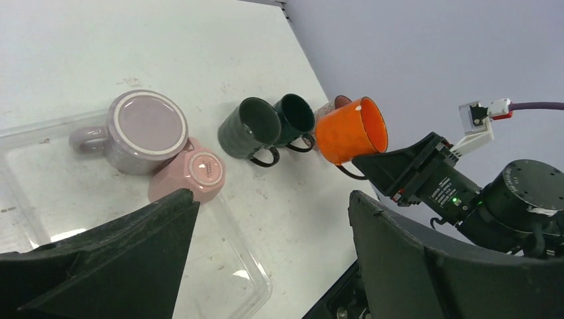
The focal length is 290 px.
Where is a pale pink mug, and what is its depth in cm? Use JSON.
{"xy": [193, 174], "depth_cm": 35.8}
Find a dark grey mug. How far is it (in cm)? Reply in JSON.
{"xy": [247, 126], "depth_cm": 51.9}
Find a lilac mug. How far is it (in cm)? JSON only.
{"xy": [143, 129], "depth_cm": 36.7}
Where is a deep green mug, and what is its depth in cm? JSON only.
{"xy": [294, 114], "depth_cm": 61.9}
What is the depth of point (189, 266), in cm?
42.7
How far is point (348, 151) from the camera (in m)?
0.423
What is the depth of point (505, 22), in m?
0.576
